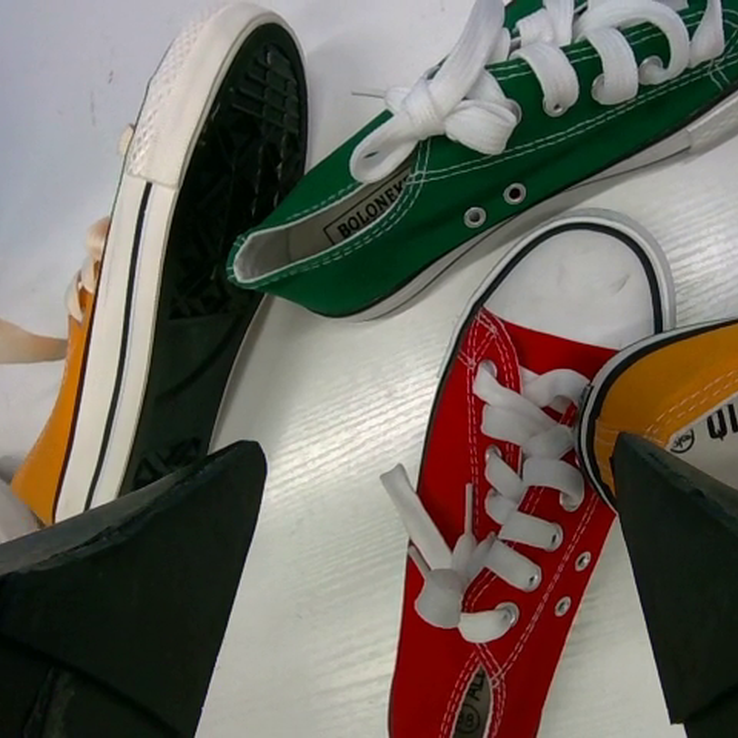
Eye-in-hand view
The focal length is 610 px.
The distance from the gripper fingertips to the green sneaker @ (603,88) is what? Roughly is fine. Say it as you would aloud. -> thirteen centimetres
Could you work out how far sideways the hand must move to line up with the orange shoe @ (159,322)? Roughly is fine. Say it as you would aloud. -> ten centimetres left
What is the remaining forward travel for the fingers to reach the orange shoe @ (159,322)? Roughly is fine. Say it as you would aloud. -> eight centimetres
